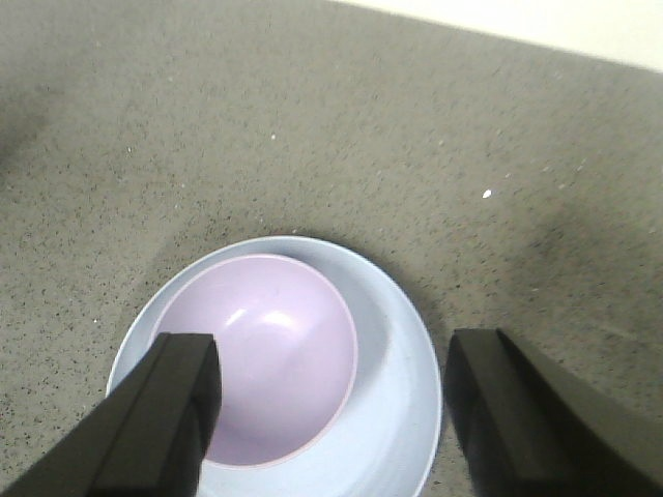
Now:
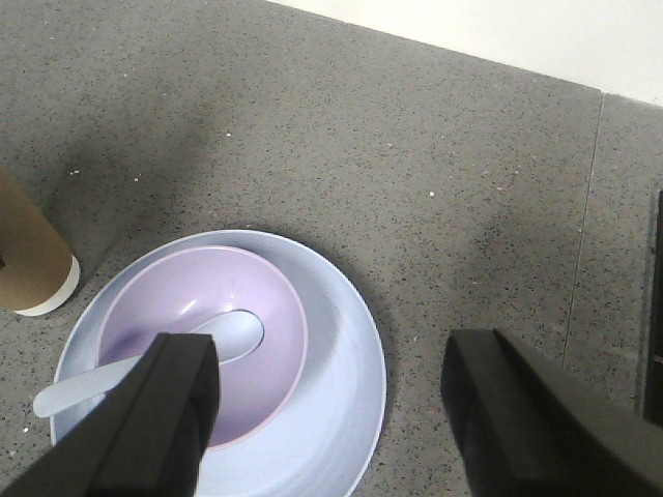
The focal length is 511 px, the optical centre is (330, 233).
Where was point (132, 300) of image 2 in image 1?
[180, 311]
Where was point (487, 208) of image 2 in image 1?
[548, 208]
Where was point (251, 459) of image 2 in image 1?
[301, 474]
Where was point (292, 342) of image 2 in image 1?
[342, 354]
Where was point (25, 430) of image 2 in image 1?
hidden
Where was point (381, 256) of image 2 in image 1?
[433, 261]
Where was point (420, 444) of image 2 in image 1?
hidden
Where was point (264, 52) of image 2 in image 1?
[308, 49]
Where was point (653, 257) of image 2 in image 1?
out of view
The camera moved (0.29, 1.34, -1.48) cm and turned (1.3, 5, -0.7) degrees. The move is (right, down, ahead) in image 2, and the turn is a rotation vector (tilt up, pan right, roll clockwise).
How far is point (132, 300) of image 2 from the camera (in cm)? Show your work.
Match in image 1: (180, 311)
Lens distortion: small
Corrected for the turn = (180, 311) rotated by (-1.3, -5, 0.7) degrees = (128, 323)
Shift in y = 323 - 300 = 23 px
Pixels from centre = 323 - 233 = 90 px
Depth = (focal length × move down - pixels from centre × move ahead) / shift = (511 × 1.34 - 90 × (-1.48)) / 23 = (684.74 - (-133.2)) / 23 = 817.94 / 23 = 35.6 cm
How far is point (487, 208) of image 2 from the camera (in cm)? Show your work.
Match in image 1: (548, 208)
Lens distortion: small
Corrected for the turn = (548, 208) rotated by (-1.3, -5, 0.7) degrees = (497, 223)
Shift in y = 223 - 208 = 15 px
Pixels from centre = 223 - 233 = -10 px
Depth = (focal length × move down - pixels from centre × move ahead) / shift = (511 × 1.34 - (-10) × (-1.48)) / 15 = (684.74 - 14.8) / 15 = 669.94 / 15 = 44.7 cm
